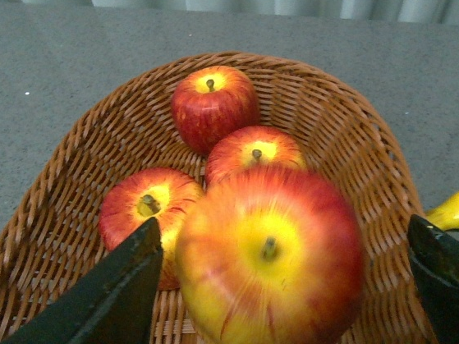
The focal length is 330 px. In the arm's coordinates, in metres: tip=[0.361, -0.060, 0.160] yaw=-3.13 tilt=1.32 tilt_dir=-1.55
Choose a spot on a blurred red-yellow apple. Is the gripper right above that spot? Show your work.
Blurred red-yellow apple: at (269, 257)
Spot straight below the gripper: (276, 220)
Offset right in the picture ≈ -0.002 m
Offset up in the picture ≈ -0.011 m
Picture right, in the arm's axes = (cos(yaw), sin(yaw)) = (cos(-3.13), sin(-3.13)) = (-1.000, -0.012)
Picture up, in the arm's axes = (-sin(yaw), cos(yaw)) = (0.012, -1.000)
Move = offset right × picture right + offset up × picture up = -0.002 × (-1.000, -0.012) + (-0.011) × (0.012, -1.000) = (0.002, 0.011) m
New position = tip + move = (0.361, -0.060) + (0.002, 0.011) = (0.363, -0.049) m
Distance to move = √(0.002² + 0.011²) = 0.011 m
Lined up (within 0.02 m)? 0.011 < 0.02, so yes
